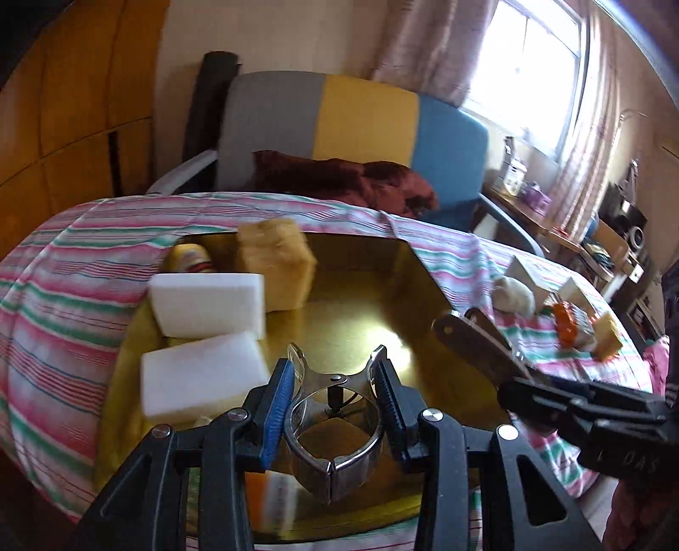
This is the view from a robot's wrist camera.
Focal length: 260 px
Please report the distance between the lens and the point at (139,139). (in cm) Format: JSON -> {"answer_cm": 79.8}
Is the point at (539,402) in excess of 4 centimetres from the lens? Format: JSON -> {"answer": true}
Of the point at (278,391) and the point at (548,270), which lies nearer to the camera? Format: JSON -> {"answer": "point at (278,391)"}
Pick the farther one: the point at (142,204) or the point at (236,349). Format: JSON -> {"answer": "point at (142,204)"}
